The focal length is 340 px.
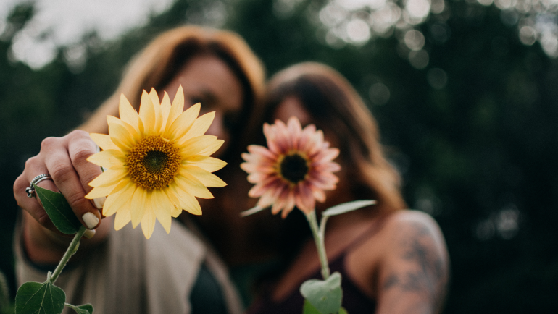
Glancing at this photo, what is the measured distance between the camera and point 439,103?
7.27m

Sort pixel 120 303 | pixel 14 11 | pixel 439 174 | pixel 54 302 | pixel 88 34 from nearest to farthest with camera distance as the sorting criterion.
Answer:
1. pixel 54 302
2. pixel 120 303
3. pixel 14 11
4. pixel 439 174
5. pixel 88 34

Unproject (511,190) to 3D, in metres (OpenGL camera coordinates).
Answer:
(4.60, -0.67, -6.79)

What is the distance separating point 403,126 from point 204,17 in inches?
252

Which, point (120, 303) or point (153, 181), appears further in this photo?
point (120, 303)

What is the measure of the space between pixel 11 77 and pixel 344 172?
21.0 feet

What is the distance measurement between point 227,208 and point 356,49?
6.33 m

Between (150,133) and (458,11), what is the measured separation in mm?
8889

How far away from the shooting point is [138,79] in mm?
1929

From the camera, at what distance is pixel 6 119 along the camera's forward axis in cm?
575

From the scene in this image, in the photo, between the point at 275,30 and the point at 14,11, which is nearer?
the point at 14,11

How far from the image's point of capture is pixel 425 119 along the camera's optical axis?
25.1 ft

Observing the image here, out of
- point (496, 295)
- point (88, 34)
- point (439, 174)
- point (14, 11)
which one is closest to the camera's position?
point (14, 11)

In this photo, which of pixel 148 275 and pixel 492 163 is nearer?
pixel 148 275

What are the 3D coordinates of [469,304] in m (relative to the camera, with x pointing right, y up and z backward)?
(3.14, -2.42, -5.64)

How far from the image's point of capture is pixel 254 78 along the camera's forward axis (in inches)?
88.8

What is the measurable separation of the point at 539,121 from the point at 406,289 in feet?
24.5

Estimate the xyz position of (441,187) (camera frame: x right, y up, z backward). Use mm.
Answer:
(3202, -592, -6758)

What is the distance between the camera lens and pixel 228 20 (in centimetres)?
820

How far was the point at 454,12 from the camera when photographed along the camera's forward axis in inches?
300

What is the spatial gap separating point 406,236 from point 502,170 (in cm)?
668

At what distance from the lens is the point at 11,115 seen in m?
5.82

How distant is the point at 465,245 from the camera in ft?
21.8
